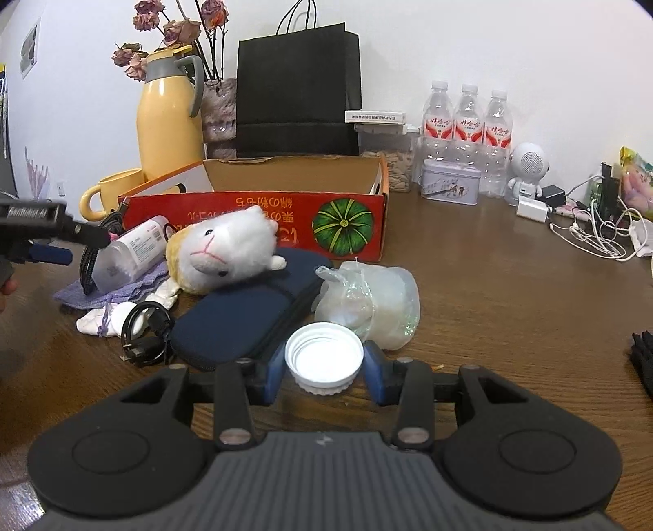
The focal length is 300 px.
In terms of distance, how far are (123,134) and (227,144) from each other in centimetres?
60.6

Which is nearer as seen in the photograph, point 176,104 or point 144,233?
point 144,233

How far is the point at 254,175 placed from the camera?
508mm

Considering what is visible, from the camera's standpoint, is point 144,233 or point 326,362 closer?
point 326,362

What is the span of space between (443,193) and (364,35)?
390 millimetres

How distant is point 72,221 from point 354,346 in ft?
0.733

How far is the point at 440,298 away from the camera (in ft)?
0.823

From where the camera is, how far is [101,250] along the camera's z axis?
226mm

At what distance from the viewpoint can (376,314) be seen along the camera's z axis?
0.554ft

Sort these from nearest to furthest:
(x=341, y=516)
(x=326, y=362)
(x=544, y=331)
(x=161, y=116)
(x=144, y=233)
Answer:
(x=341, y=516) < (x=326, y=362) < (x=544, y=331) < (x=144, y=233) < (x=161, y=116)

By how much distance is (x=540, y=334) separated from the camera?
20.2 cm

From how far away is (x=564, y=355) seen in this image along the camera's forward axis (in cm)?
17.8

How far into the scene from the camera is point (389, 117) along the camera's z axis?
44.2cm

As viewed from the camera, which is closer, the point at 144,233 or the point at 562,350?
the point at 562,350

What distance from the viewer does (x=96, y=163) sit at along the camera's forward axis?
970 mm

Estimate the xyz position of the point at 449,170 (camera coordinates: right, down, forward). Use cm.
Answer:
(21.6, -17.9, 47.5)

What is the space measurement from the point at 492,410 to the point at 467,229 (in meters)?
0.379

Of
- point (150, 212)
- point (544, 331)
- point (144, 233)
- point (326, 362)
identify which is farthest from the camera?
point (150, 212)

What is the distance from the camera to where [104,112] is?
83.3 cm

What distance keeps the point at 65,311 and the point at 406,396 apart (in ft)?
1.076

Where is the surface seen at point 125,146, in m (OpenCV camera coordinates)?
(-0.734, -0.467, 0.873)

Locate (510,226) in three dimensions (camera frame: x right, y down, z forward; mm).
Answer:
(288, -73, 407)

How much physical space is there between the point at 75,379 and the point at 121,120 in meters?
1.075
